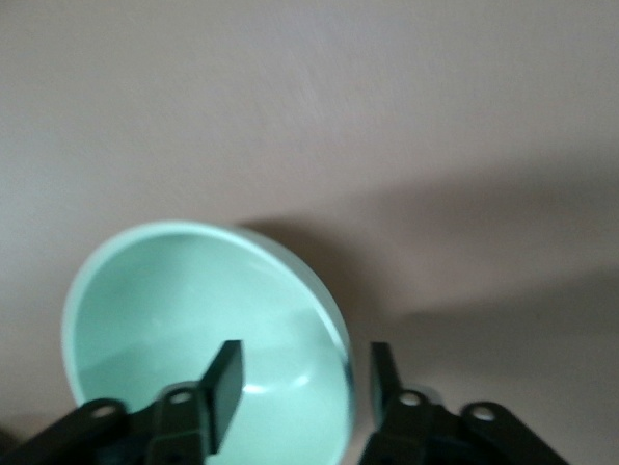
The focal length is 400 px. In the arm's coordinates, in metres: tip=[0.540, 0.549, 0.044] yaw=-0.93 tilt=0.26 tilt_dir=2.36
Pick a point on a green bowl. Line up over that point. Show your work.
Green bowl: pixel (167, 290)
Spot straight below the gripper: (329, 330)
Error right in the picture ~ -0.081 m
Error up in the picture ~ 0.018 m
Picture right, in the arm's axes = (cos(yaw), sin(yaw)) = (cos(-0.93), sin(-0.93)) = (0.598, -0.802)
Picture up, in the arm's axes = (-sin(yaw), cos(yaw)) = (0.802, 0.598)
Move = error right * picture right + error up * picture up = -0.081 * (0.598, -0.802) + 0.018 * (0.802, 0.598) = (-0.034, 0.076) m
Target = tip + move = (0.540, 0.549) + (-0.034, 0.076) = (0.506, 0.625) m
Length of the move = sqrt((-0.034)**2 + 0.076**2) = 0.083 m
Lined up before the move (within 0.02 m)? 0.083 >= 0.02, so no
